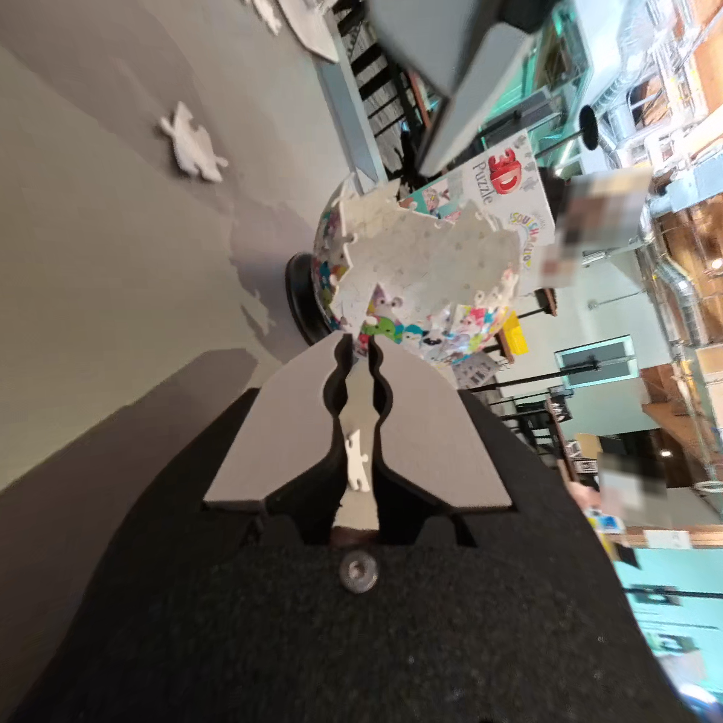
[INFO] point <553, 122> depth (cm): 461
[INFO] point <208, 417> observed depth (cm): 13
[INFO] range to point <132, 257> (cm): 12
